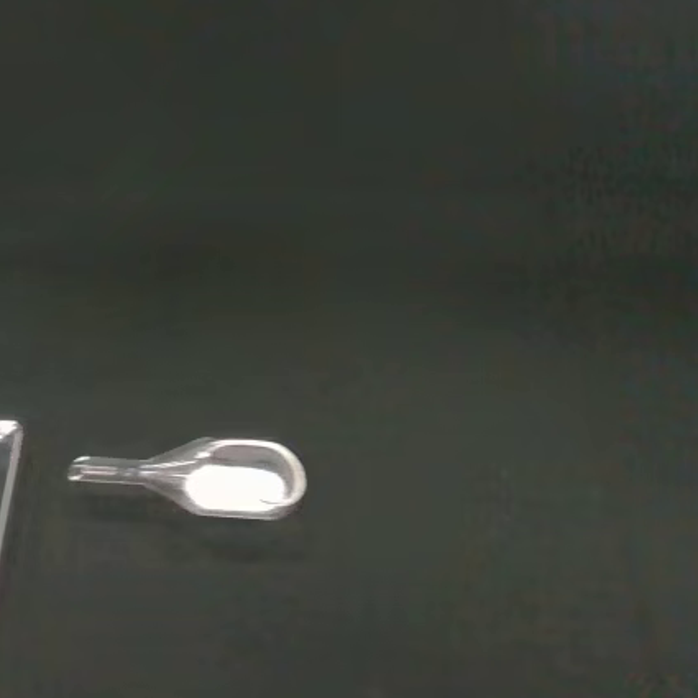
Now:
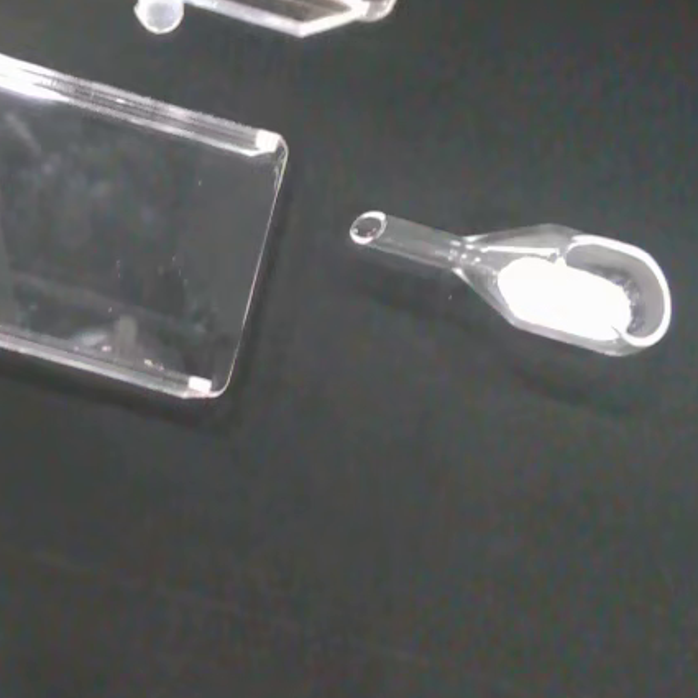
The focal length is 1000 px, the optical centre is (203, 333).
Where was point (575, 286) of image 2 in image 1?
[239, 476]
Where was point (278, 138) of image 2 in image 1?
[13, 423]
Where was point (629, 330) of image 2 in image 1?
[281, 498]
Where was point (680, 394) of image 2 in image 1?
[331, 537]
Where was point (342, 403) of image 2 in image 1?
[78, 597]
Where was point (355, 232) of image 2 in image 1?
[70, 474]
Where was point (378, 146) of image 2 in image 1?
[89, 413]
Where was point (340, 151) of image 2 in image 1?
[62, 422]
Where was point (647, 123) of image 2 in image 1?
[281, 358]
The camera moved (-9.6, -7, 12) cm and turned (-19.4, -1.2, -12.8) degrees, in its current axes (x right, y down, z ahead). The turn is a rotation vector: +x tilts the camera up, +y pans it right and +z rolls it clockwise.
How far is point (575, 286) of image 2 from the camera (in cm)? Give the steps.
Match in image 1: (239, 476)
Lens distortion: small
Corrected for the turn = (239, 476) rotated by (19.4, 1.2, 12.8) degrees = (266, 144)
Disparity in x = 266 − 575 = -309 px
Pixels from centre = 266 − 203 = 63 px
Depth = (focal length × move right − pixels from centre × move ahead) / disparity = (1000 × (-9.6) − 63 × 12) / (-309) = (-9600 − 756) / (-309) = -10356 / (-309) = 33.5 cm
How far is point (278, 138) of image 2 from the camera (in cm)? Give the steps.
Match in image 1: (13, 423)
Lens distortion: small
Corrected for the turn = (13, 423) rotated by (19.4, 1.2, 12.8) degrees = (52, 38)
Disparity in x = 52 − 278 = -226 px
Pixels from centre = 52 − 203 = -151 px
Depth = (focal length × move right − pixels from centre × move ahead) / disparity = (1000 × (-9.6) − (-151) × 12) / (-226) = (-9600 − (-1812)) / (-226) = -7788 / (-226) = 34.5 cm
